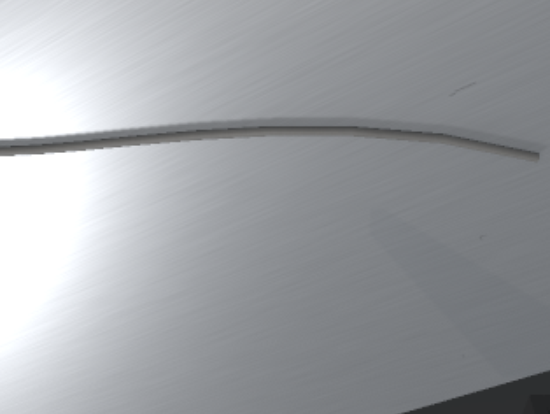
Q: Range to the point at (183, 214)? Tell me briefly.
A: Around 26.0 centimetres.
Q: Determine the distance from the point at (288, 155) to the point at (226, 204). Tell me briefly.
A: Somewhere around 2.9 centimetres.
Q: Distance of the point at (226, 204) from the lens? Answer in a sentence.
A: The camera is 25.7 centimetres from the point at (226, 204).
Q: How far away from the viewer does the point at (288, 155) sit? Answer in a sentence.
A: That's 24.1 centimetres.
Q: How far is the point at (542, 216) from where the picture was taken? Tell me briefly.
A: Looks like 26.2 centimetres.
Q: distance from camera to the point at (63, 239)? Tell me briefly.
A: Looks like 26.9 centimetres.
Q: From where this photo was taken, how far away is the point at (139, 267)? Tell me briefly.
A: 28.0 centimetres, roughly.
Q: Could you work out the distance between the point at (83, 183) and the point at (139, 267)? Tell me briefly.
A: Around 4.4 centimetres.
